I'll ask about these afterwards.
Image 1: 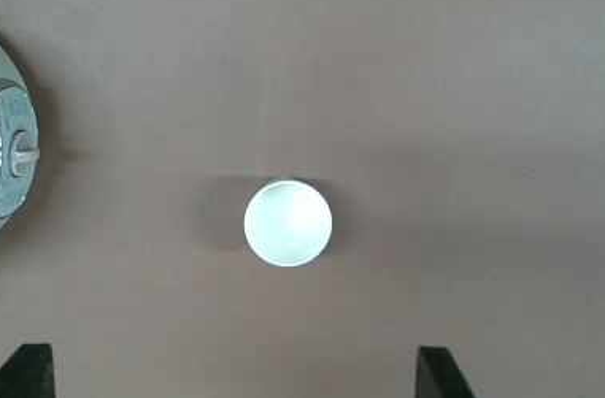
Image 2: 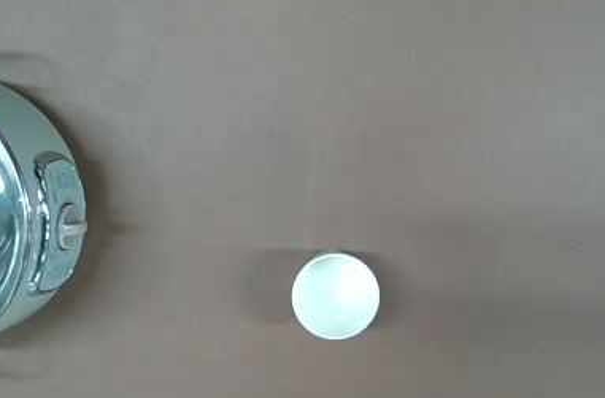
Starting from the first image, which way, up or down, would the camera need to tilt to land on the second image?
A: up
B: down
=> A
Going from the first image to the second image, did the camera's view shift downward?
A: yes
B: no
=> B
